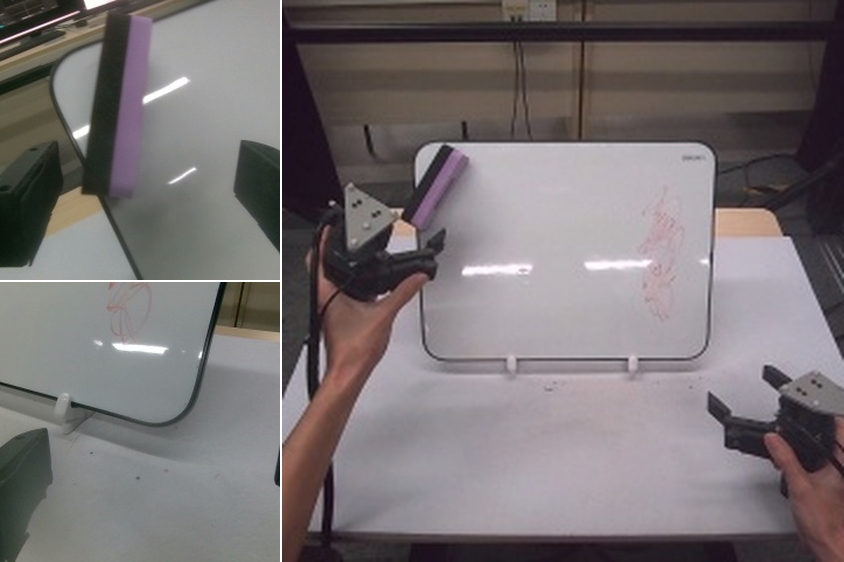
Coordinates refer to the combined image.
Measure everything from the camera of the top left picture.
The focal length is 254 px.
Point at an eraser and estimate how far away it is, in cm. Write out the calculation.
Pixel: (117, 105)
Edge pixels: (107, 195), (129, 16)
Span in the image = sqrt((129 - 107)**2 + (195 - 16)**2) = 180 px
Real span ~ 10.6 cm
Distance from the camera = focal length * real span / span in the image = 254 * 10.6 / 180 = 15.0 cm
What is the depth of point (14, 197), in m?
0.066
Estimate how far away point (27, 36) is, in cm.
149.9
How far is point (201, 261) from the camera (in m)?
0.180
